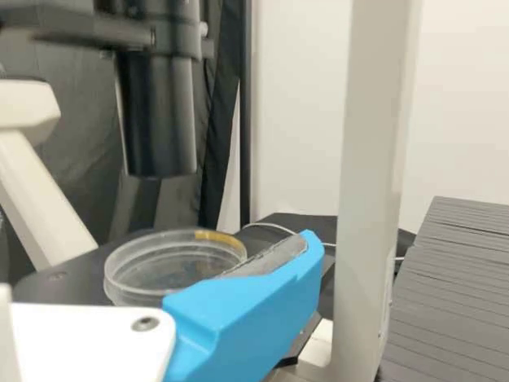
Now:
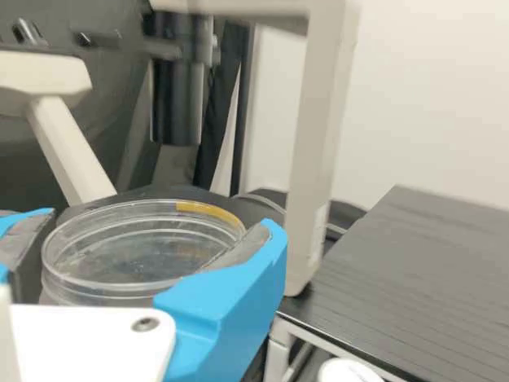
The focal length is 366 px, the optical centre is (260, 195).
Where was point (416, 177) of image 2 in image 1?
[450, 184]
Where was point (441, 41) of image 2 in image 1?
[461, 33]
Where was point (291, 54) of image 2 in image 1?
[293, 68]
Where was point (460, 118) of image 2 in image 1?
[493, 114]
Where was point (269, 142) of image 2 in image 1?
[279, 163]
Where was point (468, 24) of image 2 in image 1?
[489, 11]
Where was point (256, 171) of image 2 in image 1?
[267, 196]
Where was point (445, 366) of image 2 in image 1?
out of view
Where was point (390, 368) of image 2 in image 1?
out of view
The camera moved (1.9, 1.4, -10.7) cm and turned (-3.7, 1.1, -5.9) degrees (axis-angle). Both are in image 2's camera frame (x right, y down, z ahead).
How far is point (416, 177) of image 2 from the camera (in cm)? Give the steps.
Match in image 1: (450, 184)
Lens distortion: small
With the camera's turn undone = (450, 184) rotated by (3.7, -1.1, 5.9) degrees = (443, 180)
Parallax in x = 443 - 416 = 27 px
Pixels from centre = 443 - 260 = 183 px
Depth = (focal length * move right - pixels from centre * move ahead) / parallax = (366 * 1.9 - 183 * (-10.7)) / 27 = (695.4 - (-1958.1)) / 27 = 2653.5 / 27 = 98.3 cm
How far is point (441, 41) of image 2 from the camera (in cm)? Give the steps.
Match in image 1: (461, 33)
Lens distortion: small
With the camera's turn undone = (461, 33) rotated by (3.7, -1.1, 5.9) degrees = (475, 28)
Parallax in x = 475 - 441 = 34 px
Pixels from centre = 475 - 260 = 215 px
Depth = (focal length * move right - pixels from centre * move ahead) / parallax = (366 * 1.9 - 215 * (-10.7)) / 34 = (695.4 - (-2300.5)) / 34 = 2995.9 / 34 = 88.1 cm
